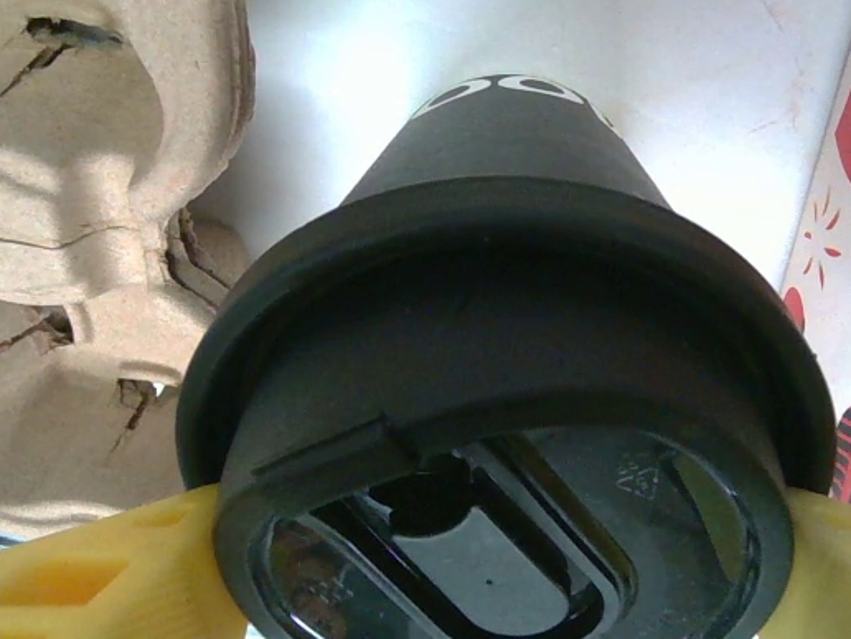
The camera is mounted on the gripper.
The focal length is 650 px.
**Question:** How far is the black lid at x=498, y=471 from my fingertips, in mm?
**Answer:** Roughly 29mm.

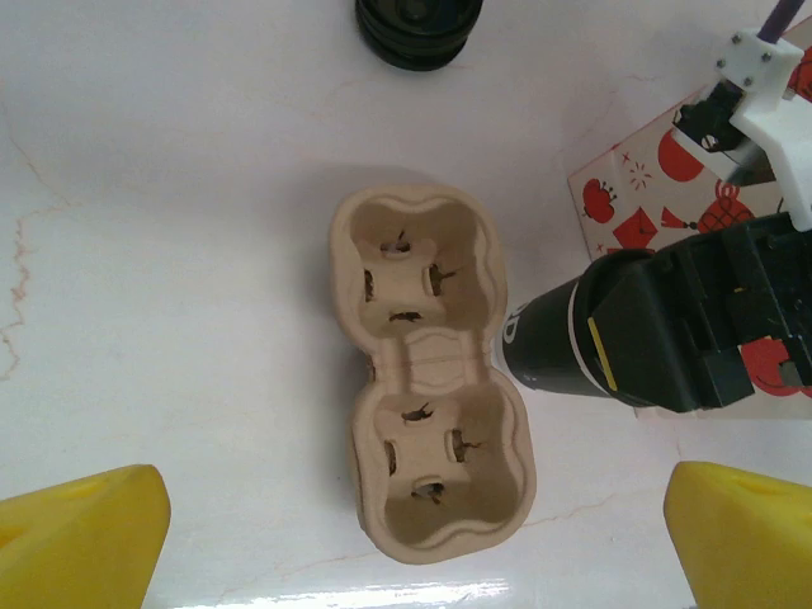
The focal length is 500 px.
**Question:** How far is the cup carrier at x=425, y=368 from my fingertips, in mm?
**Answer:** Roughly 185mm.

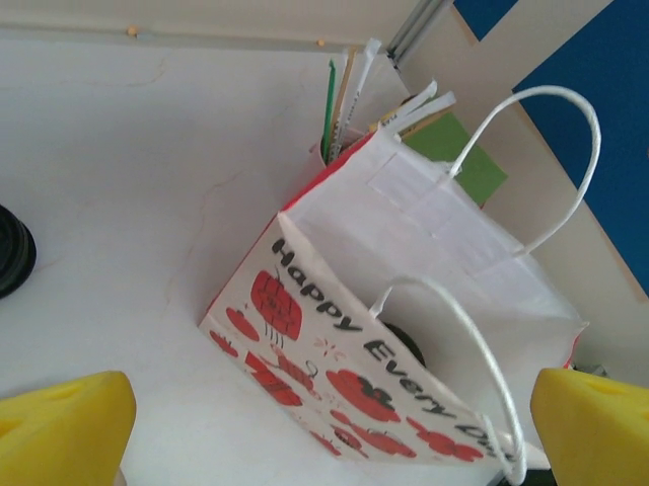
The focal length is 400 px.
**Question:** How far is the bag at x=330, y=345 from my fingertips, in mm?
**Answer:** Roughly 155mm.

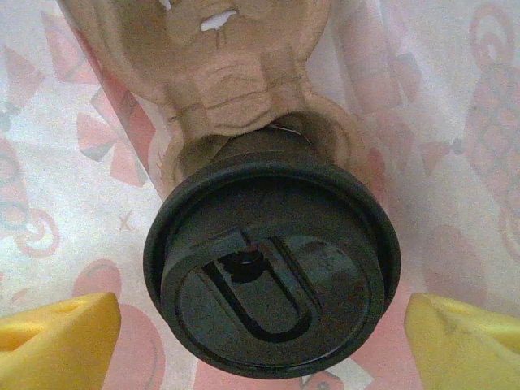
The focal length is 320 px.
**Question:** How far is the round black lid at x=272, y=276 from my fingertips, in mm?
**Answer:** Roughly 10mm.

